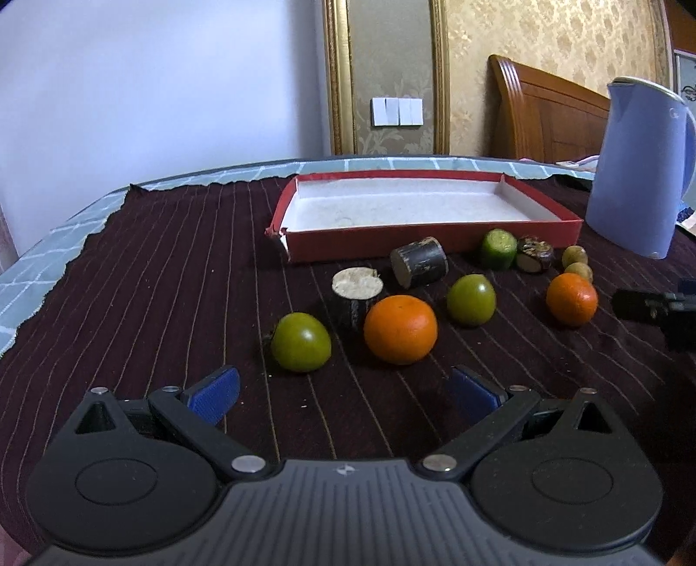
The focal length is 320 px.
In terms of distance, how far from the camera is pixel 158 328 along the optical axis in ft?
0.728

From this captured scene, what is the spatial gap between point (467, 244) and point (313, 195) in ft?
0.759

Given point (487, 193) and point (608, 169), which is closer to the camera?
point (608, 169)

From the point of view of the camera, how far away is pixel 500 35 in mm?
869

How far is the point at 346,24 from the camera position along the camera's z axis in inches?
27.65

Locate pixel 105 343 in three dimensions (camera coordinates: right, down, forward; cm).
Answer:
(-19.1, 4.3, 20.6)

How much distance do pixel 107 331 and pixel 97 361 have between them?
0.038 m

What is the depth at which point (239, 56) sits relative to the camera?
29.89 inches

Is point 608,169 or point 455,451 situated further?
point 608,169

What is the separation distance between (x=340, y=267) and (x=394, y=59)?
0.882m

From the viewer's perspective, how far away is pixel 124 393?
0.164m

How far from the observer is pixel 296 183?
417mm

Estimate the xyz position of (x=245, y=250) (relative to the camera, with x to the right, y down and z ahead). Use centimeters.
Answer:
(-10.3, -4.0, 32.4)

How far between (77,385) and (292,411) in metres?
0.162

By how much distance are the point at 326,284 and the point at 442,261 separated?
3.72 inches

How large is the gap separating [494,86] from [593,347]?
3.986 ft

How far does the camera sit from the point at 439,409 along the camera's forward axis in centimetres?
15.5

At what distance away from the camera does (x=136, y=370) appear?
182mm

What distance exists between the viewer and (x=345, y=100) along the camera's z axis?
82.7 cm

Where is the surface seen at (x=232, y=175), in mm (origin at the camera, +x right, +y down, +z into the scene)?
(-239, -243, 636)

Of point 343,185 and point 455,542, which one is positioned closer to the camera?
point 455,542

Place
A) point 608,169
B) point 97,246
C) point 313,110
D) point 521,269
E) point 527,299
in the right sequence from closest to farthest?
point 527,299
point 521,269
point 608,169
point 97,246
point 313,110

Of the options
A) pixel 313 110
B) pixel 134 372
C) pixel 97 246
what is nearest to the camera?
pixel 134 372
